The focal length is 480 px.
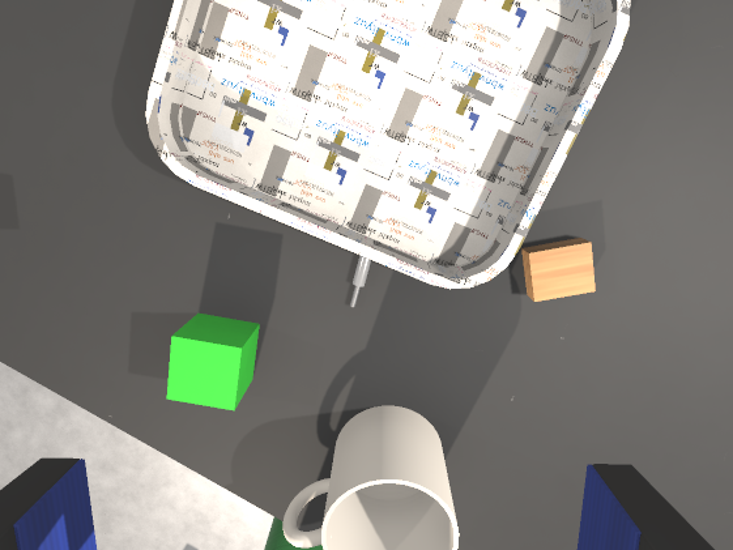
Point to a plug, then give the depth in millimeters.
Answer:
(359, 277), 352 millimeters

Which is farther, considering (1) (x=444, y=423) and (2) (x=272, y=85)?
(1) (x=444, y=423)

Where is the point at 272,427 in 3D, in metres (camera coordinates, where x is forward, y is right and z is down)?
(0.395, -0.077, 0.126)

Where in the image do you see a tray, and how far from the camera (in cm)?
(387, 97), 32.6 cm

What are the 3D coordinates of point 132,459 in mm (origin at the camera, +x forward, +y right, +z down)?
(1495, -725, 571)

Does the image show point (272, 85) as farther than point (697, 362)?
No

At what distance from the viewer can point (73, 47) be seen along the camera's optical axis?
0.328 metres

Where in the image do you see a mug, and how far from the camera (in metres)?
(383,516), 0.385 metres

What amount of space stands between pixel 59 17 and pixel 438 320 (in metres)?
0.337

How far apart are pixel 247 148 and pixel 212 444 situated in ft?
0.800

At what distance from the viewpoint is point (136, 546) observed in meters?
1.576

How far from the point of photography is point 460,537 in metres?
0.416

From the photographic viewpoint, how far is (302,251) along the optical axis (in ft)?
1.174

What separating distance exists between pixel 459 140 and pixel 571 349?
0.598 feet

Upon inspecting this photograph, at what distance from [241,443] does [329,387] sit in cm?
9.2

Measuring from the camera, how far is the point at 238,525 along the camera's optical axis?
1.542 m

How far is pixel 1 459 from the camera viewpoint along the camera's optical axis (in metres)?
1.511

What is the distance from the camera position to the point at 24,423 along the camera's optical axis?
4.846ft

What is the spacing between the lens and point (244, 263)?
0.362 meters

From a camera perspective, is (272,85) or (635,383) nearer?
(272,85)

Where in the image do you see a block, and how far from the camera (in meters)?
[212,361], 0.330 meters
